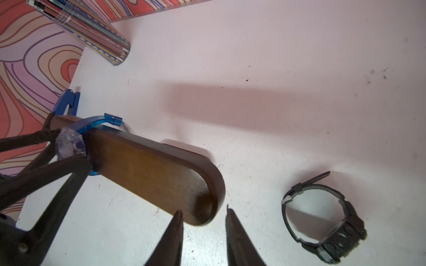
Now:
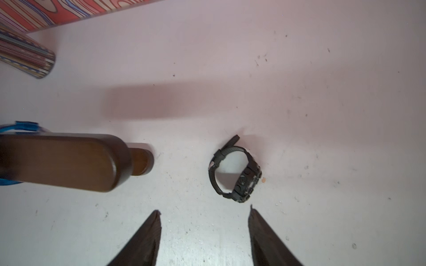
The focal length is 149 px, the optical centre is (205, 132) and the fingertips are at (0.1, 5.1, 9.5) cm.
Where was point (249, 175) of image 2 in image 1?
[353, 237]
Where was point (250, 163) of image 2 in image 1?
[352, 218]
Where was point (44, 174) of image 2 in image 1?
[129, 180]
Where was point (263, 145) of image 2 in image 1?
[362, 192]
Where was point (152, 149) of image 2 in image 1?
[211, 158]
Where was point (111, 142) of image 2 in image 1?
[213, 175]
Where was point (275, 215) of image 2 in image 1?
out of view
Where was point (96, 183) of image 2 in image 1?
[185, 213]
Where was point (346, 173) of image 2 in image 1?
out of view
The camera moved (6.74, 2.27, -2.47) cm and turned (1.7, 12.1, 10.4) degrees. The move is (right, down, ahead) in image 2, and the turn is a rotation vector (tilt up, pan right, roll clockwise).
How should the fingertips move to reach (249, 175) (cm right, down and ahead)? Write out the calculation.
Same point in image 1: (353, 237)
Lens distortion: small
With the camera's turn undone = (353, 237) rotated by (-1.7, -12.1, -10.4) degrees = (316, 204)
Disparity in x = 316 - 249 = 67 px
Pixels from centre = 316 - 205 = 111 px
Depth = (focal length × move right - pixels from centre × move ahead) / disparity = (149 × 6.74 - 111 × (-2.47)) / 67 = (1004.26 - (-274.17)) / 67 = 1278.43 / 67 = 19.1 cm
Right of the camera ≈ 5.6 cm
Down from the camera ≈ 5.1 cm
From the fingertips = (right, down, depth) - fingertips = (5.6, 5.1, 19.1) - (0.1, 5.1, 9.5) = (5.5, 0.0, 9.6) cm
Between the fingers? no
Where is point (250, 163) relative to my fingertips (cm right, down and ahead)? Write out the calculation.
Same point in image 1: (352, 218)
Lens distortion: small
With the camera's turn undone = (352, 218) rotated by (-1.7, -12.1, -10.4) degrees = (312, 188)
Disparity in x = 312 - 250 = 62 px
Pixels from centre = 312 - 205 = 107 px
Depth = (focal length × move right - pixels from centre × move ahead) / disparity = (149 × 6.74 - 107 × (-2.47)) / 62 = (1004.26 - (-264.29)) / 62 = 1268.55 / 62 = 20.5 cm
Right of the camera ≈ 6.2 cm
Down from the camera ≈ 3.9 cm
From the fingertips = (right, down, depth) - fingertips = (6.2, 3.9, 20.5) - (0.1, 5.1, 9.5) = (6.1, -1.2, 11.0) cm
Between the fingers? no
